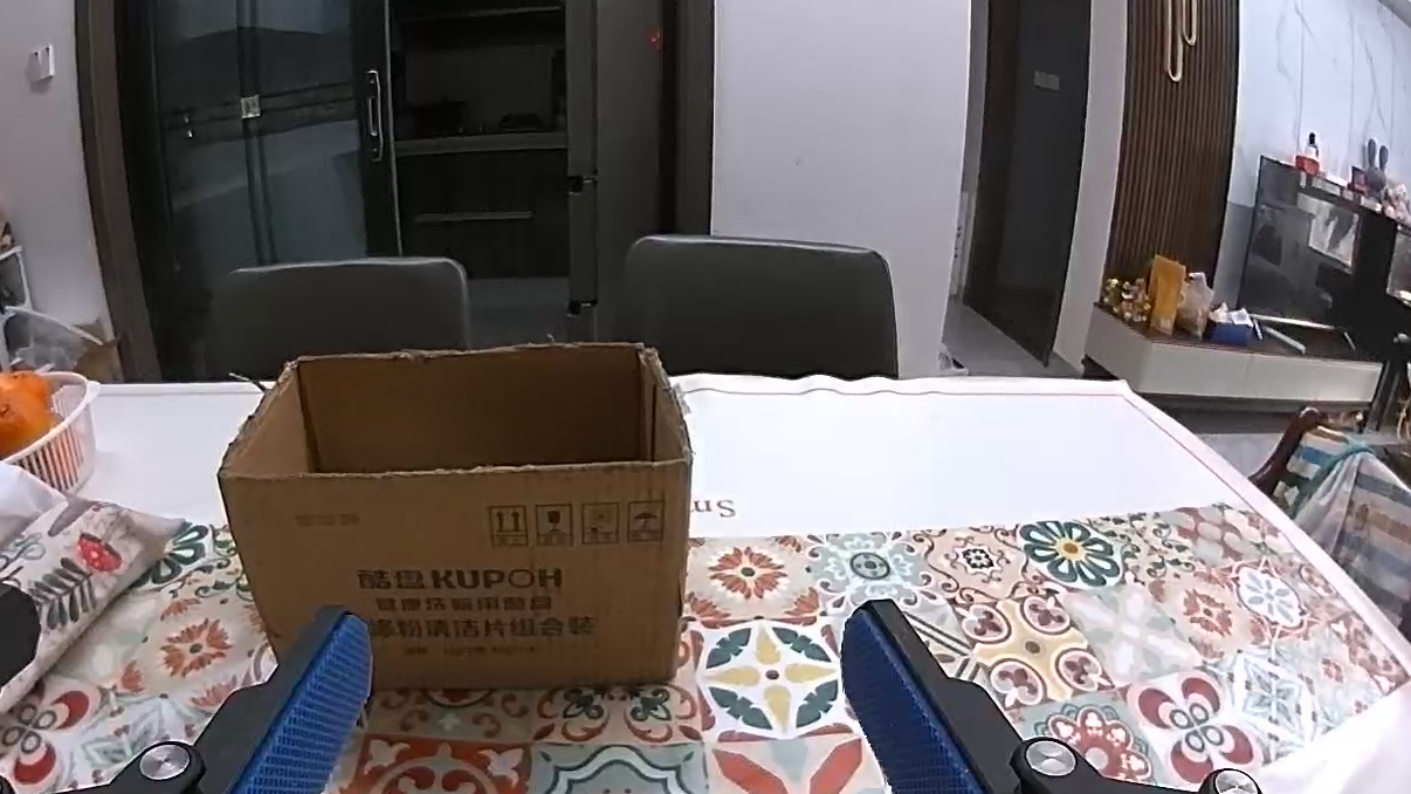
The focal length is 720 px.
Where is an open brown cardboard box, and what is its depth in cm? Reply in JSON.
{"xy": [465, 521], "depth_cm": 32.5}
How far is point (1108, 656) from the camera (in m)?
0.374
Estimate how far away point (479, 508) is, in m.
0.323
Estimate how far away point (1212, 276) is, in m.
2.216
